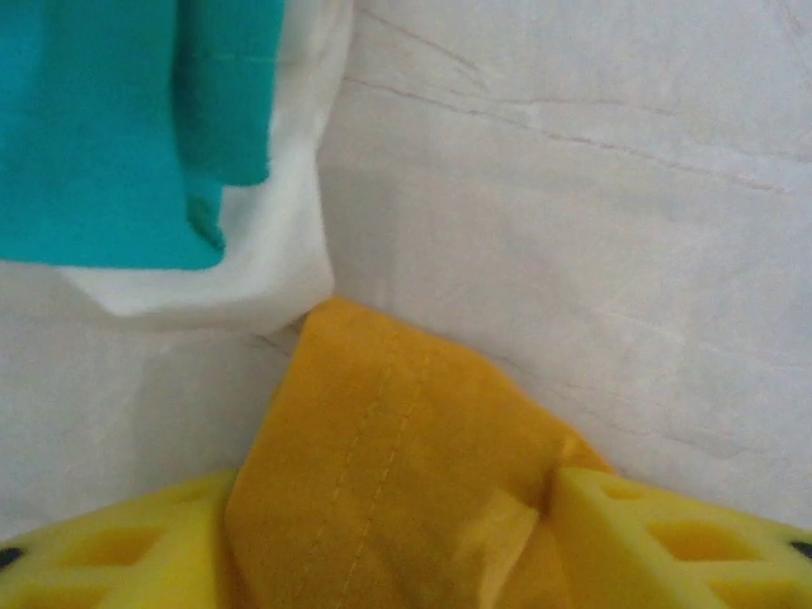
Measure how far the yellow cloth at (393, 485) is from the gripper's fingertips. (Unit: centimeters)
1.0 centimeters

